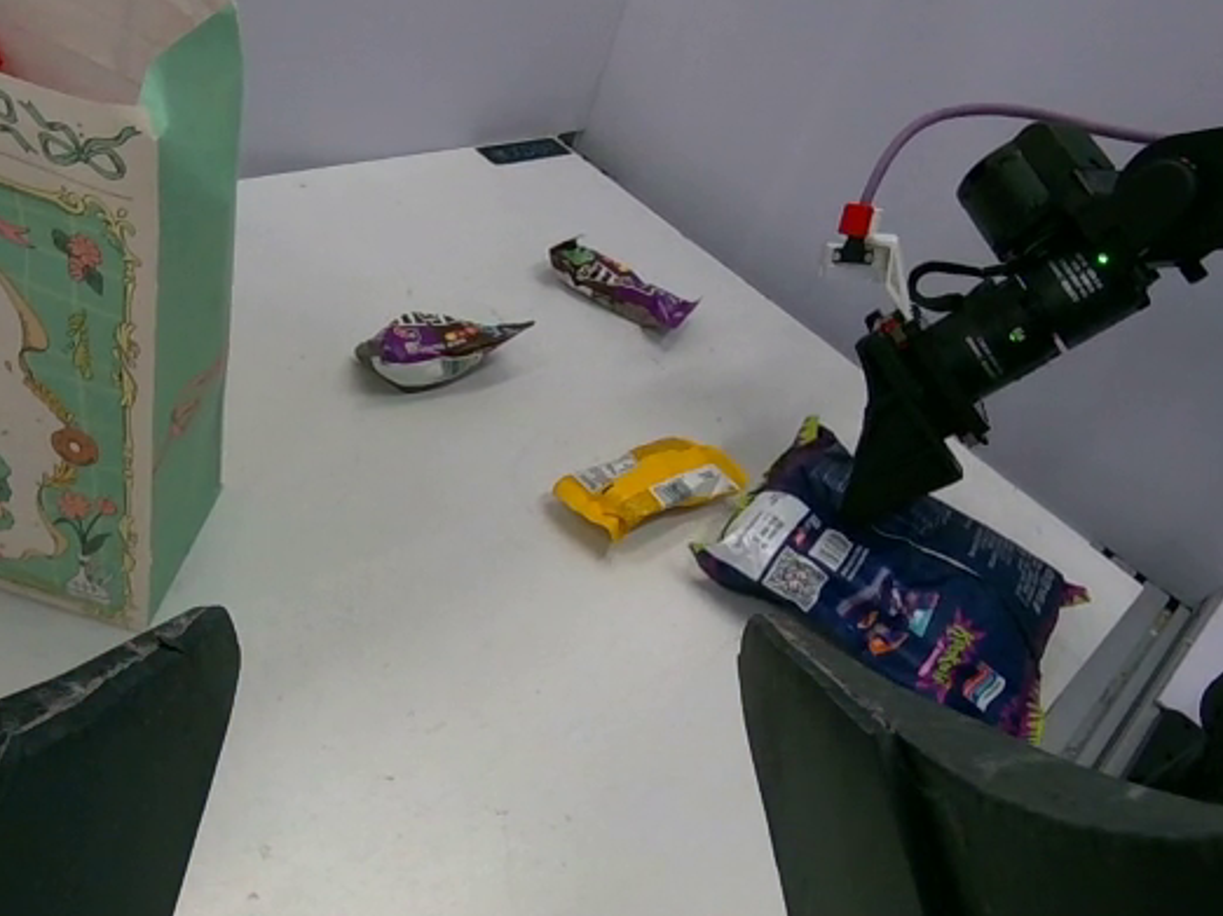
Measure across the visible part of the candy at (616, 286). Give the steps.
Physical span ≈ 12.3 cm
Edges: (552, 253), (682, 322)
Apparent span = √((682 - 552)² + (322 - 253)²) = 147 px
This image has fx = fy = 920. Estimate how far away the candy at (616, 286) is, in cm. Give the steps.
Depth = focal length · physical span / apparent span = 920 · 12.3 / 147 = 77.0 cm
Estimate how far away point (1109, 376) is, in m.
0.729
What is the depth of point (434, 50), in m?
0.804
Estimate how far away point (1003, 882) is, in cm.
6.8
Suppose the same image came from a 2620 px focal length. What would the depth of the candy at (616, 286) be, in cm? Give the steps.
Depth = focal length · physical span / apparent span = 2620 · 12.3 / 147 = 219.2 cm
